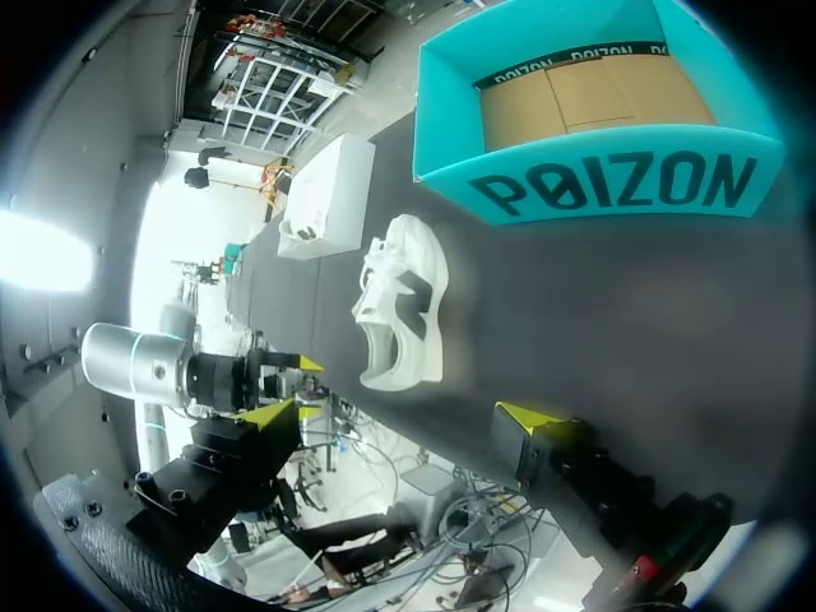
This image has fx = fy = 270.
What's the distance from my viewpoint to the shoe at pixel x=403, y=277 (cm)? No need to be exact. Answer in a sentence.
In this image, the depth of the shoe at pixel x=403, y=277 is roughly 40 cm.
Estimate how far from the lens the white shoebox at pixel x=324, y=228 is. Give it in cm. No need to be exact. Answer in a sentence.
Measured from the camera, the white shoebox at pixel x=324, y=228 is 55 cm away.
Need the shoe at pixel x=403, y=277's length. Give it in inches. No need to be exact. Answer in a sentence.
Judging from the image, the shoe at pixel x=403, y=277 is about 11 in long.
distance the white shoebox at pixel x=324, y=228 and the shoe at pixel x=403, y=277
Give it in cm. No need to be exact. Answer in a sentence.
Measured in 3D, the distance from the white shoebox at pixel x=324, y=228 to the shoe at pixel x=403, y=277 is 26 cm.
